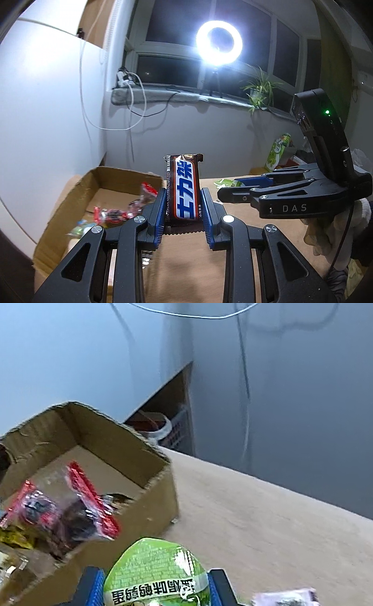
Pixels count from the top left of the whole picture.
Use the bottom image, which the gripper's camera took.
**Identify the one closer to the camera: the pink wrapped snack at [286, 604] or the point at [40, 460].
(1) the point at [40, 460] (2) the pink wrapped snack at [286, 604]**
2

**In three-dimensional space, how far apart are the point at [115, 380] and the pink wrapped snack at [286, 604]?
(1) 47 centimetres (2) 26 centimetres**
1

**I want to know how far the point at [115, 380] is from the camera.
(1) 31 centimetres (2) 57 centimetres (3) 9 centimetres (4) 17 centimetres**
2

